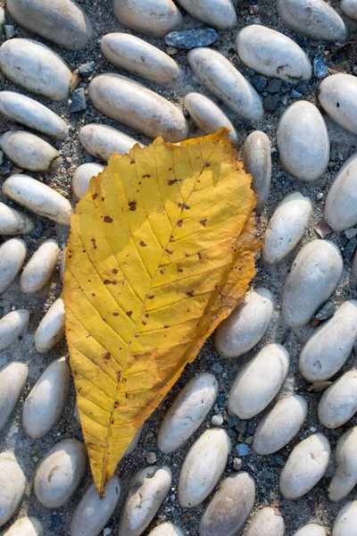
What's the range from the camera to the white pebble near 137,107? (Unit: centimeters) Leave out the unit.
43.9
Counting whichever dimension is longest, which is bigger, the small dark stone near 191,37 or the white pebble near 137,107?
white pebble
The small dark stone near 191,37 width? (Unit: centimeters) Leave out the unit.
0.9
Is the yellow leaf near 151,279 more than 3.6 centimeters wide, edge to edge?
Yes.
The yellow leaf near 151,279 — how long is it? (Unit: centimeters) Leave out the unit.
15.8
